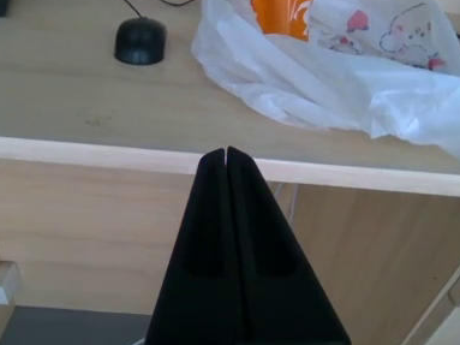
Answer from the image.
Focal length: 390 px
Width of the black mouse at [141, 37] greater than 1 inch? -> Yep.
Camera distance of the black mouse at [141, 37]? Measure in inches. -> 14.7 inches.
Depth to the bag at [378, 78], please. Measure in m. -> 0.238 metres.
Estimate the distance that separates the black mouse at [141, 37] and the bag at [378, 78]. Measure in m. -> 0.226 metres.
